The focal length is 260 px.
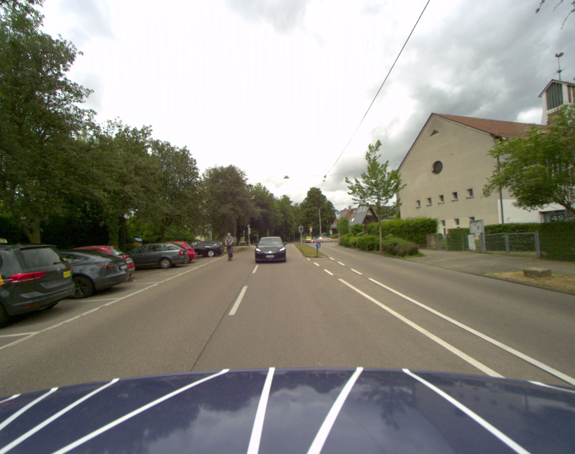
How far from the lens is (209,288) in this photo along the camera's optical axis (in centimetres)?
848

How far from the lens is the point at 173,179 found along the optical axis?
20.4 meters

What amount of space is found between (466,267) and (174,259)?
14.2 metres

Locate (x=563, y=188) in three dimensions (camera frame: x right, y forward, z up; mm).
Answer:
(9778, 9958, 1338)

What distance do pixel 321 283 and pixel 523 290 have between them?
5.49 m

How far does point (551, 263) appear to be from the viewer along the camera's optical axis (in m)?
11.0

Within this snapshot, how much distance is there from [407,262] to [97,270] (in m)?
14.1

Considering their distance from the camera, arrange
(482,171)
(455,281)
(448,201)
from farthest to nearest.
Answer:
(448,201) → (482,171) → (455,281)

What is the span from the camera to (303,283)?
906 centimetres

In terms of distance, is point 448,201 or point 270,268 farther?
point 448,201

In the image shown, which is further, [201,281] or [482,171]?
[482,171]

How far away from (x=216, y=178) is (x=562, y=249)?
27.6m

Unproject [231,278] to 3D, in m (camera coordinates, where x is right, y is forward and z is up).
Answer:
(-2.33, 10.45, -2.12)

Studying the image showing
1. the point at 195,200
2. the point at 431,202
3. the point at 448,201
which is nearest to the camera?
the point at 195,200

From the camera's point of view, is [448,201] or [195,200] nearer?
[195,200]

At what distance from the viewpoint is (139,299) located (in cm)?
725

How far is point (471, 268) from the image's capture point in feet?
36.7

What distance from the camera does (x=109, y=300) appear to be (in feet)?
24.1

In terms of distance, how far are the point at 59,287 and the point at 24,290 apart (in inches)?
34.6

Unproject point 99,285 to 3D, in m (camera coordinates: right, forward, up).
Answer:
(-5.44, 7.12, -1.69)

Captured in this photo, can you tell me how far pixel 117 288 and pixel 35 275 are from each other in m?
2.80

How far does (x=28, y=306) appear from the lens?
15.4 feet

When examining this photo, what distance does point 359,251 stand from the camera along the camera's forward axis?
78.2 feet
